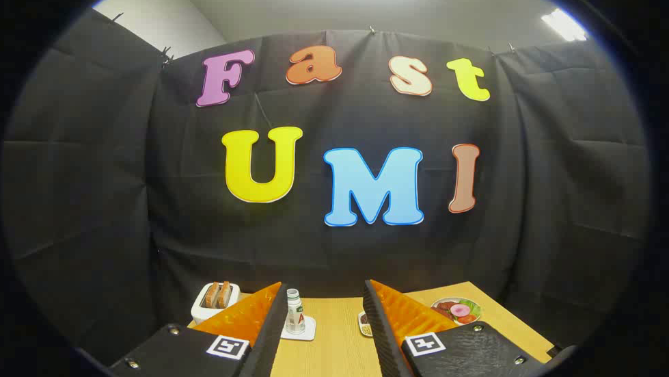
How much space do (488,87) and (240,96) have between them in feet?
3.486

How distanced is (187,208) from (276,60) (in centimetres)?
73.6

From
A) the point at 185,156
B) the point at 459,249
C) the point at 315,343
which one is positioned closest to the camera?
the point at 315,343

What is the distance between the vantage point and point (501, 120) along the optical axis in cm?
75.1

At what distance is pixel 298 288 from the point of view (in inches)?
30.78

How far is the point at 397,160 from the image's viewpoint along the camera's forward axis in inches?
29.97

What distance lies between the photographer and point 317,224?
0.765 meters

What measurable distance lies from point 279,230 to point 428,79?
0.881 m

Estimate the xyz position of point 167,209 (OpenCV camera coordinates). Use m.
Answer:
(-0.673, 0.091, 0.722)

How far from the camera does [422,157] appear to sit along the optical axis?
767 mm

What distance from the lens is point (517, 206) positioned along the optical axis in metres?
0.749

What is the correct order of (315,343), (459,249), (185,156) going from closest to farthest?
(315,343) → (185,156) → (459,249)

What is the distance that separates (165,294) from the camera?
730 mm

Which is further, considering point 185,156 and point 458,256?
point 458,256

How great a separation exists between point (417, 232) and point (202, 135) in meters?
0.911

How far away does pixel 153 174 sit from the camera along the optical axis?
0.704 metres

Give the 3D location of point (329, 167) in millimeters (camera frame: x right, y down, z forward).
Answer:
(-18, -80, 752)

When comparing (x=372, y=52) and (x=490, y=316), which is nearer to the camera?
(x=490, y=316)

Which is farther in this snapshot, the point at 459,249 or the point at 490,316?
the point at 459,249

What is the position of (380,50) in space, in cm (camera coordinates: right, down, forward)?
(18.8, -63.5, 72.2)

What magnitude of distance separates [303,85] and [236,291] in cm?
80.5

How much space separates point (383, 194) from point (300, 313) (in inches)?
20.37

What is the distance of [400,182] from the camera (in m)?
0.768
